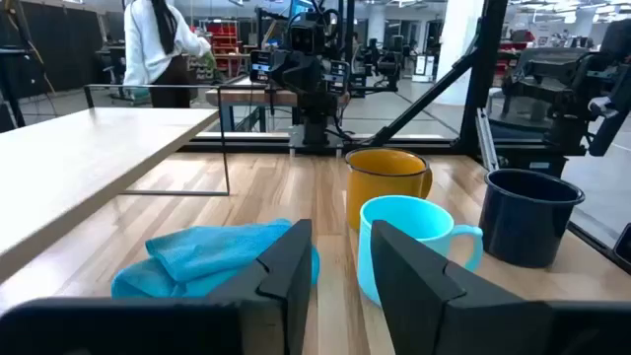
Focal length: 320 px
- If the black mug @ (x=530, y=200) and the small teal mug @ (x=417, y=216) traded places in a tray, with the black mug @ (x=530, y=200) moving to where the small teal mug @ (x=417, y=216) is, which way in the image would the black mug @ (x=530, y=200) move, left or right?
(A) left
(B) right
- (A) left
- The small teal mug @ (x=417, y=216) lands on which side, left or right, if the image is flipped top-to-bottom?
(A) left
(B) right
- (B) right
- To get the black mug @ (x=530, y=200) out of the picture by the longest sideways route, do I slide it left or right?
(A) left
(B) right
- (A) left
